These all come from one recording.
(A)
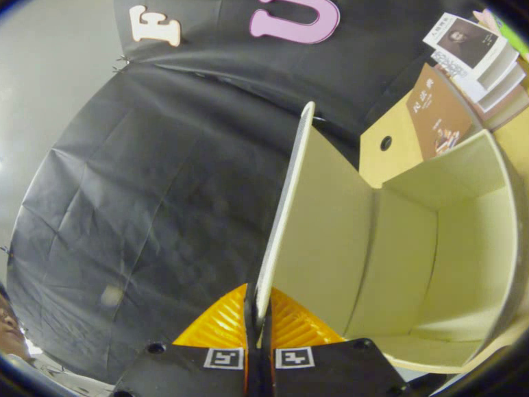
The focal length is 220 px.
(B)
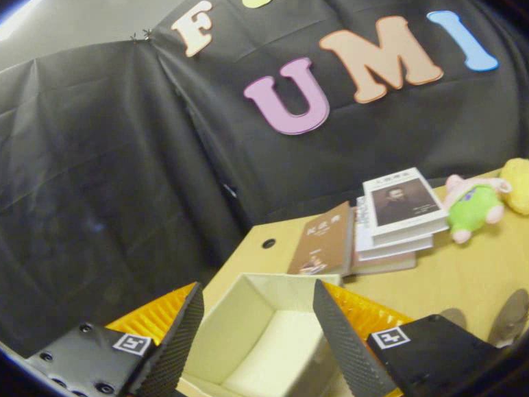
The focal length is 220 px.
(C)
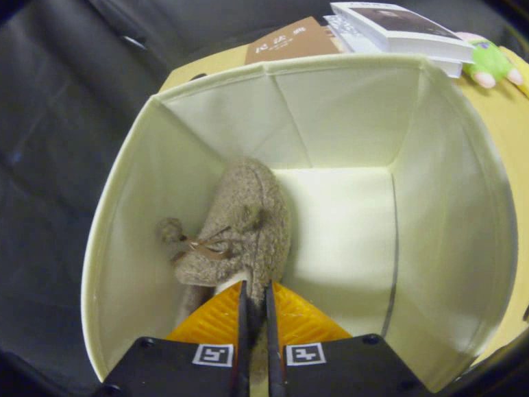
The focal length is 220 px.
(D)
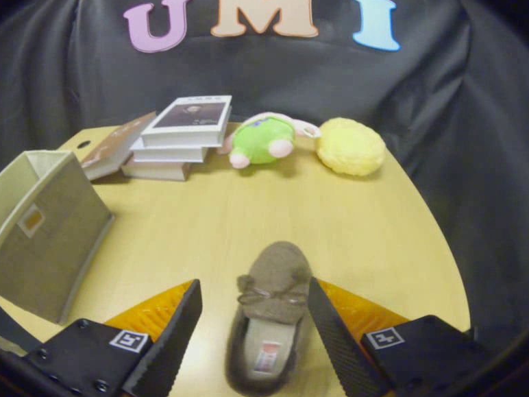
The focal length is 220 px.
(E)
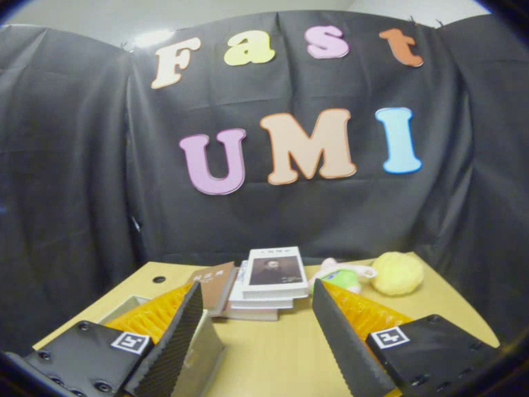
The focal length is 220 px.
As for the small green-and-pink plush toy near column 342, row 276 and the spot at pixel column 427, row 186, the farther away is the spot at pixel column 427, row 186.
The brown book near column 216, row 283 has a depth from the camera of 61.1 centimetres.
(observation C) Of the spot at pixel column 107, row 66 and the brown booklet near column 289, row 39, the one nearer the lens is the brown booklet near column 289, row 39.
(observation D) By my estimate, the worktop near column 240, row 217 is 39.6 centimetres from the camera.
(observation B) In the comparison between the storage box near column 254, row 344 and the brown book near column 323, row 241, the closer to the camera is the storage box.
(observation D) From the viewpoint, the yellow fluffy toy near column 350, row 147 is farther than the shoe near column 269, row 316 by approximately 24.4 centimetres.
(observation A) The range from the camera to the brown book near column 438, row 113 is 33.3 centimetres.
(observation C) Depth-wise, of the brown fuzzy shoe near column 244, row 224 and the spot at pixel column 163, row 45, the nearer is the brown fuzzy shoe near column 244, row 224.
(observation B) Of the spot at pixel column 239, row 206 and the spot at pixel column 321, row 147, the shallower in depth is the spot at pixel column 321, row 147.
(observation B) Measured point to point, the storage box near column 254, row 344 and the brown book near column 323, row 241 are 33.2 centimetres apart.
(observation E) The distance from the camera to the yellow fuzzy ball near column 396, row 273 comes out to 53.4 centimetres.
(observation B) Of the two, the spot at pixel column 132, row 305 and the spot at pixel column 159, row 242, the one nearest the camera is the spot at pixel column 132, row 305.
